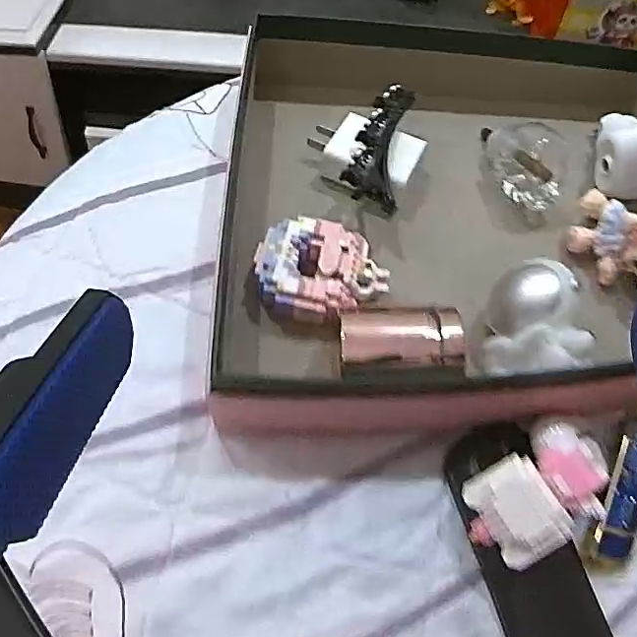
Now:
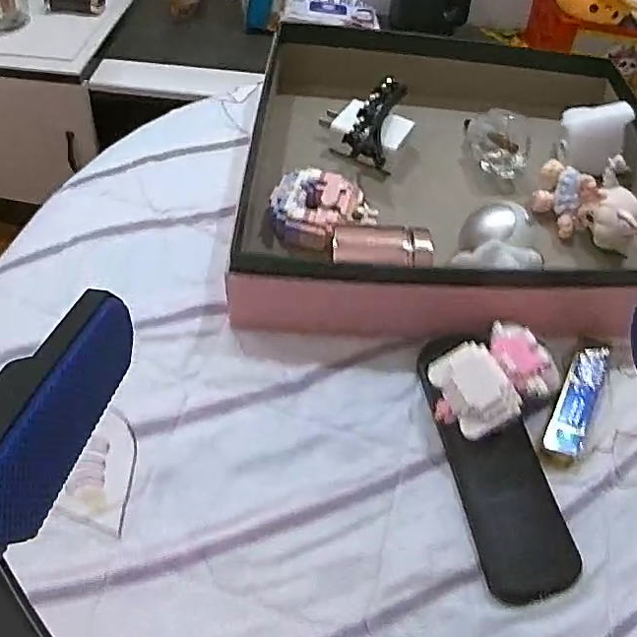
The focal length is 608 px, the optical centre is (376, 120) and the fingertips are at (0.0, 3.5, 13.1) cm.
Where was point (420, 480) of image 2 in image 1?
[454, 606]
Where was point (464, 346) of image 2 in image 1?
[506, 460]
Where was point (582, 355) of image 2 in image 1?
[632, 441]
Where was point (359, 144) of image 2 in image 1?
[363, 183]
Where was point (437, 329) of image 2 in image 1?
[466, 422]
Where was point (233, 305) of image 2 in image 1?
[218, 411]
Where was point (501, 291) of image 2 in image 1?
[548, 390]
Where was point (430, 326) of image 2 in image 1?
[458, 421]
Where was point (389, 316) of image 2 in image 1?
[410, 420]
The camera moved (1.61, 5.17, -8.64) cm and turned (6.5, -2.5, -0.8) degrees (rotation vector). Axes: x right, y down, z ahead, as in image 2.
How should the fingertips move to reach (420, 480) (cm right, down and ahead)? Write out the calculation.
Match in image 1: (454, 606)
Lens distortion: too large to triangulate
Depth by eye ≈ 25.2 cm
Right of the camera ≈ 2.1 cm
Down from the camera ≈ 17.1 cm
Offset = (right, down, depth) − fingertips = (2.1, 17.1, 25.2) − (0.0, 3.5, 13.1) = (2.1, 13.6, 12.1) cm
If I closed now, would that point be between the fingertips? no
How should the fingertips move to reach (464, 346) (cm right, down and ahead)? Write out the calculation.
Match in image 1: (506, 460)
Lens distortion: too large to triangulate
Depth by eye ≈ 30.7 cm
Right of the camera ≈ 4.7 cm
Down from the camera ≈ 12.1 cm
Offset = (right, down, depth) − fingertips = (4.7, 12.1, 30.7) − (0.0, 3.5, 13.1) = (4.7, 8.6, 17.6) cm
If I closed now, would that point be between the fingertips? no
